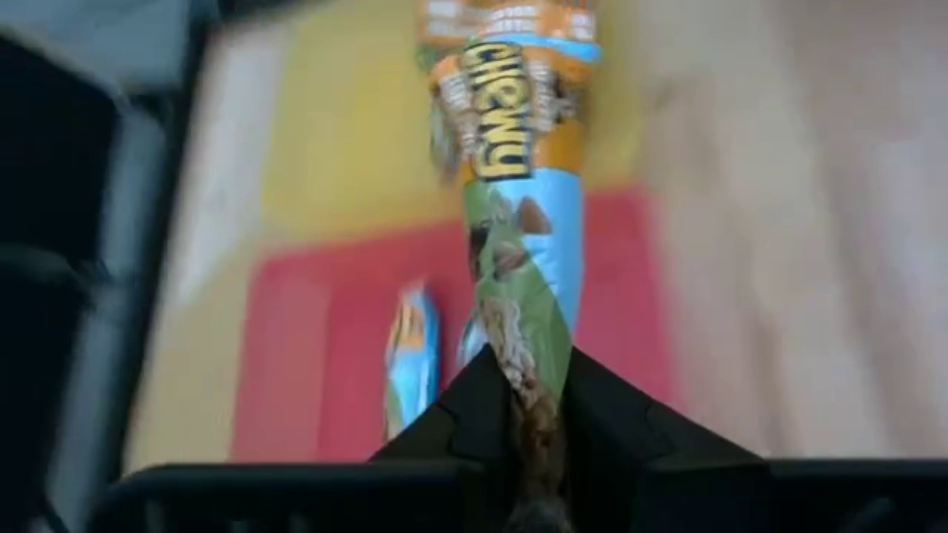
From the camera's point of view, does the tan-and-light-blue granola bar @ column 511, row 178 need to move closer or farther to get to the red tray @ column 313, row 356? farther
Considering only the vertical axis of the image, is the tan-and-light-blue granola bar @ column 511, row 178 down or up from the red tray @ column 313, row 356? up
With the red tray @ column 313, row 356 held still, would the gripper need to move right to line up with it? (Y/N) N
The red tray @ column 313, row 356 stays where it is. Does the tan-and-light-blue granola bar @ column 511, row 178 need to be moved left or right to reach it? left
